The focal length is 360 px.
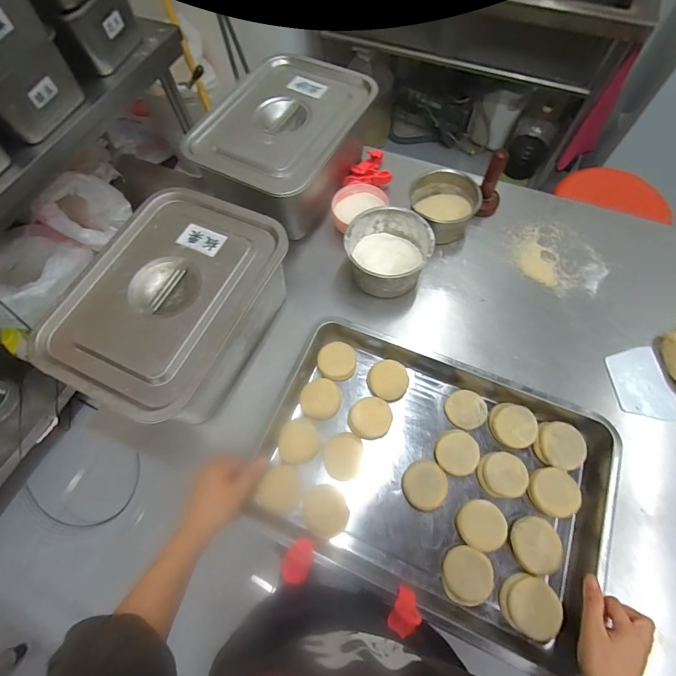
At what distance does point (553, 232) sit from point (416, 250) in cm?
28.9

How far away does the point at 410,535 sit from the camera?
521 millimetres

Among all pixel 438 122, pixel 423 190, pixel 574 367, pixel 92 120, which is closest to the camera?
pixel 574 367

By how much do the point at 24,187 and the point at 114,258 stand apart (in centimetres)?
62.8

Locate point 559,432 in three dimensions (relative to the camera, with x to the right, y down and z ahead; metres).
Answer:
(0.335, 0.142, 0.542)

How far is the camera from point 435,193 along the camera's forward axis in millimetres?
748

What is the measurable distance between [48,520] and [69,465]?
0.597 feet

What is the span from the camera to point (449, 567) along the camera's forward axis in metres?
0.492

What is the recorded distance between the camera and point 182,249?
55.8 centimetres

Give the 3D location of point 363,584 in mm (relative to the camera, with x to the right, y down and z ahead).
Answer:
(32, 304, 443)

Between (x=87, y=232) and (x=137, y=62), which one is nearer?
(x=137, y=62)

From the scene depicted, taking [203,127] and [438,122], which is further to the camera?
[438,122]

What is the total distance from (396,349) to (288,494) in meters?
0.293

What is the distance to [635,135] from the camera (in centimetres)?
156.3

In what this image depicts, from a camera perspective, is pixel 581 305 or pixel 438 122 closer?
pixel 581 305

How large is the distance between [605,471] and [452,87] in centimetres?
179.4

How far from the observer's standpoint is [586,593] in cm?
43.0

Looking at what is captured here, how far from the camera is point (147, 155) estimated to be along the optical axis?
179.5cm

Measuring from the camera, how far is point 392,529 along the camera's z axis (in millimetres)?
527

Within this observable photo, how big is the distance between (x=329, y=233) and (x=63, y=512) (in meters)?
1.350

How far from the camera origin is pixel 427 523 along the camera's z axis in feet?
1.717

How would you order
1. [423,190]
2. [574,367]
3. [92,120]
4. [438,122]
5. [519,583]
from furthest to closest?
[438,122]
[92,120]
[423,190]
[574,367]
[519,583]

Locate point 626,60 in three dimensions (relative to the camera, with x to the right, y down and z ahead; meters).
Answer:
(0.903, -0.870, 1.127)
